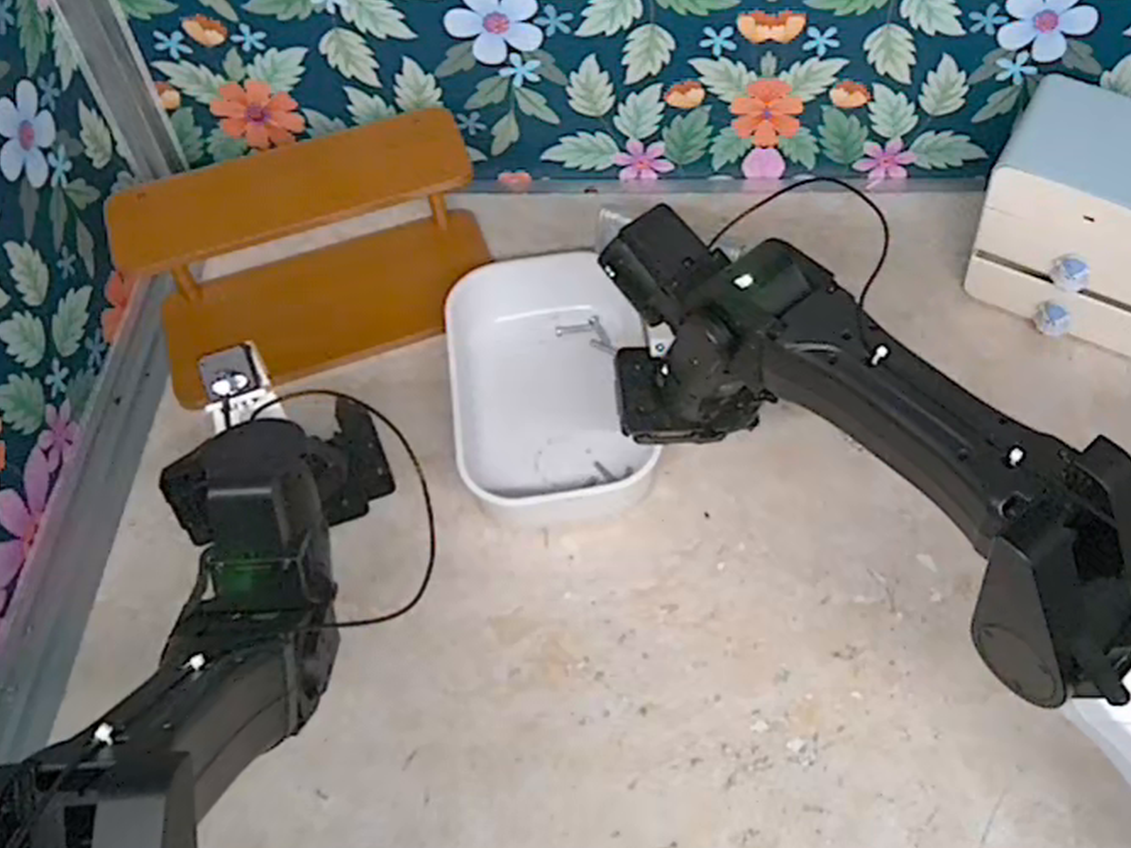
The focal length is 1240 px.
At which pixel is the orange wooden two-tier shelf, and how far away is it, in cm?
(322, 249), 117.5 cm
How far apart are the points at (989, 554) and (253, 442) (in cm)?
41.4
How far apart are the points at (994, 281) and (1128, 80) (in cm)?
25.6
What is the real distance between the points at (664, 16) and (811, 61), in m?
0.147
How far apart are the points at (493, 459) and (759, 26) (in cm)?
45.3
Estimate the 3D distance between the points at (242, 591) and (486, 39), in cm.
58.8
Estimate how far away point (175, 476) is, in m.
0.815
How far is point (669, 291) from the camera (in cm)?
78.7
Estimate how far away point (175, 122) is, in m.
1.209
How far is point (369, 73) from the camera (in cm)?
115.8
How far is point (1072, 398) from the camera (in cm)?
108.3
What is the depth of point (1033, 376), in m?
1.099
